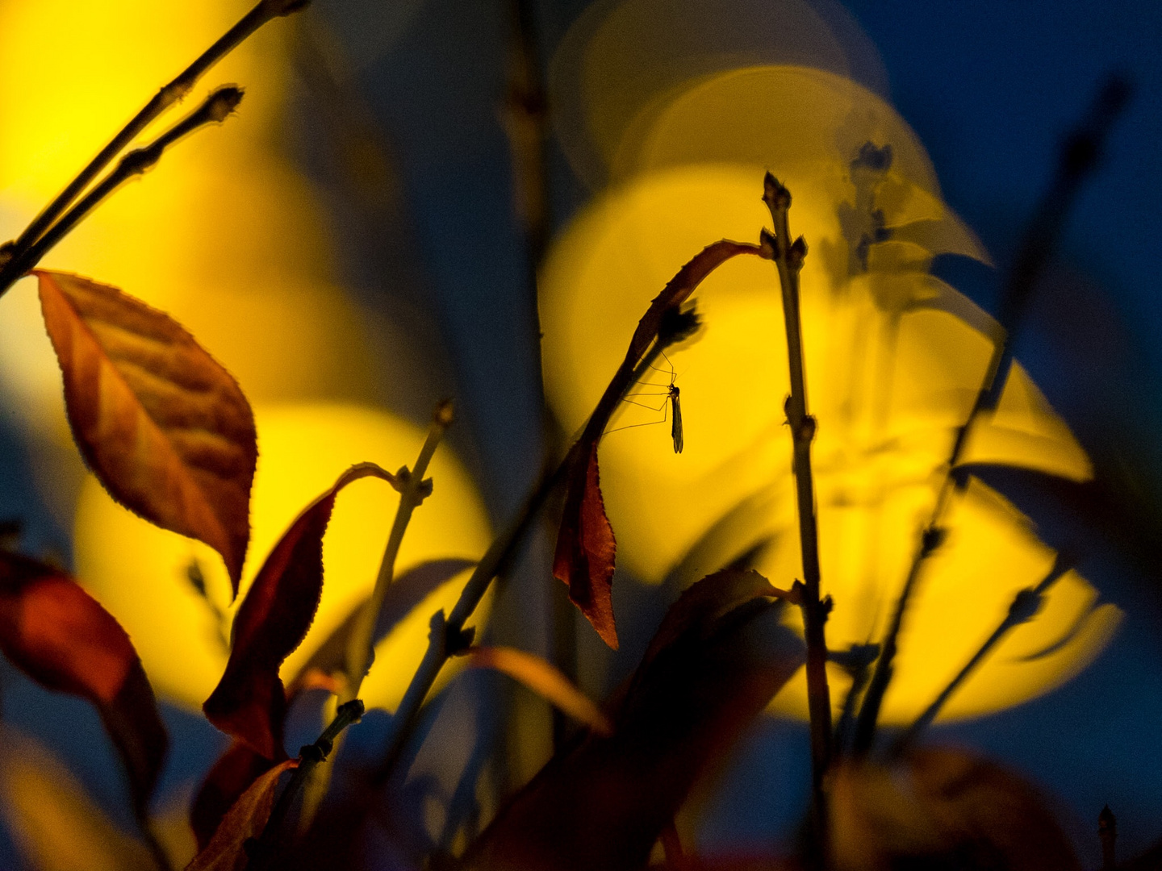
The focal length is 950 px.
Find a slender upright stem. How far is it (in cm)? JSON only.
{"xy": [804, 498], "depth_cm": 11.1}
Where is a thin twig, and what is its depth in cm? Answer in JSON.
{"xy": [1000, 360], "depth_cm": 12.4}
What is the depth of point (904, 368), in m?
0.13
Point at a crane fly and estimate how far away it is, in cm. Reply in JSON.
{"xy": [666, 402], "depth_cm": 13.1}
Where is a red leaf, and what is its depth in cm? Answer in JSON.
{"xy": [585, 487], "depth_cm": 10.6}
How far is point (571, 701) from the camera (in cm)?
12.9
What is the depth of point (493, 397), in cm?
13.5
